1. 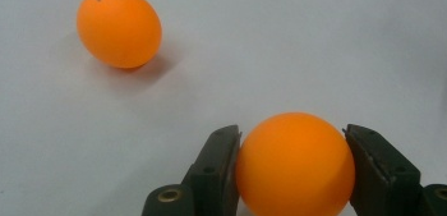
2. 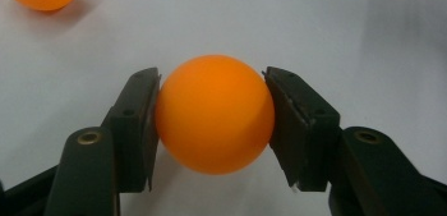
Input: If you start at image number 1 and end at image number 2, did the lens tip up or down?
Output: Down
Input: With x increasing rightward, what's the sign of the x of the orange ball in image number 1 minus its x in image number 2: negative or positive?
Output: Positive
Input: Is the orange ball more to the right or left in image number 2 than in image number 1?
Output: Left
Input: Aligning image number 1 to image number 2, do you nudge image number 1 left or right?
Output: Left
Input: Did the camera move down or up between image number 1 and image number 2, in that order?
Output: Down
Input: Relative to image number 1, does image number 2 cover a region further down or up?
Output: Down
